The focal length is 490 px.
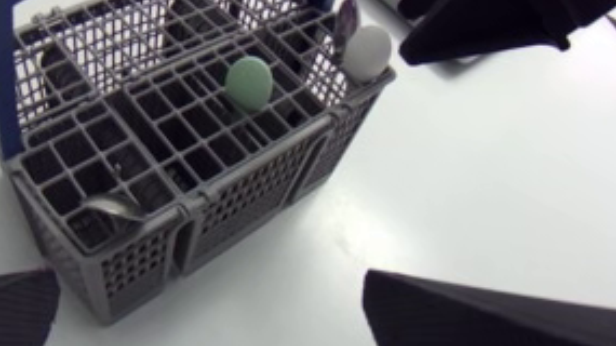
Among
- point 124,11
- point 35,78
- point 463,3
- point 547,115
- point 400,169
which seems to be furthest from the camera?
point 547,115

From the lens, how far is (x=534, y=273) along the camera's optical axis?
15.95 inches

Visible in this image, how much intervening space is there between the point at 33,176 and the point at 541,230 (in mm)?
430

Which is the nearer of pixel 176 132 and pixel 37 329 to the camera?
pixel 37 329

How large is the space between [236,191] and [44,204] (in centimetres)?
9.8

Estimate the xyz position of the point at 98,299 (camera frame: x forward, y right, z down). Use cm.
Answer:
(23.2, -10.7, 6.7)

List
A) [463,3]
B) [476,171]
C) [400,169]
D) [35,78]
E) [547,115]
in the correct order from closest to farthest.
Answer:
[463,3], [35,78], [400,169], [476,171], [547,115]

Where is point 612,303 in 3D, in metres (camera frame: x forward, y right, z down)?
(0.418, 0.317, 0.131)

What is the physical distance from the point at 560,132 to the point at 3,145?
0.564 m

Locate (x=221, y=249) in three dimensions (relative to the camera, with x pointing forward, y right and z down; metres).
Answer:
(0.316, -0.056, 0.051)

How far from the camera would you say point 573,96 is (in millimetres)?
595

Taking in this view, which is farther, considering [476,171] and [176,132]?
[476,171]

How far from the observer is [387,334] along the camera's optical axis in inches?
4.28

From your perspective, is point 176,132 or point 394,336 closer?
point 394,336

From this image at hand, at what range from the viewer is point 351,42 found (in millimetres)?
270

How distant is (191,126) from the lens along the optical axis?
0.245 metres

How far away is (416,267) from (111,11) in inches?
11.16

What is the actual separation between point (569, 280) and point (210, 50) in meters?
0.383

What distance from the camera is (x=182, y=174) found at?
0.229 m

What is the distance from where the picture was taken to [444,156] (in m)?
0.446

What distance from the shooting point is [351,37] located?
274 mm

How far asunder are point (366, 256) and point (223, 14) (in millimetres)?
201

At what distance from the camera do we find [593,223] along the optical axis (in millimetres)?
470
